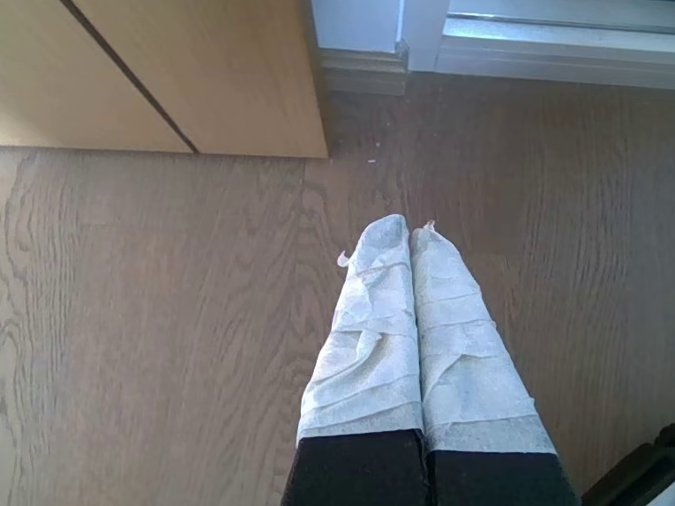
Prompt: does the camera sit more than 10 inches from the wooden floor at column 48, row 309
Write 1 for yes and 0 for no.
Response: 1

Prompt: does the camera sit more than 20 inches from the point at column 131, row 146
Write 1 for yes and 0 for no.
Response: 1

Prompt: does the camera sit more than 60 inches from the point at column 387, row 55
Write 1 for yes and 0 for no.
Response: 0

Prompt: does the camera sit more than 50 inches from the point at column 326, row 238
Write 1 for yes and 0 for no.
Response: 0

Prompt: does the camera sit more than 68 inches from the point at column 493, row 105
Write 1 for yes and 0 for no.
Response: 0

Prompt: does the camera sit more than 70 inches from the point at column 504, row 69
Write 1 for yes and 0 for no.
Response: 0

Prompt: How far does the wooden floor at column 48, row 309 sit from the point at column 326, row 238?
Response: 13.4 inches

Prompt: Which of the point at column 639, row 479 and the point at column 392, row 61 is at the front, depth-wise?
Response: The point at column 639, row 479

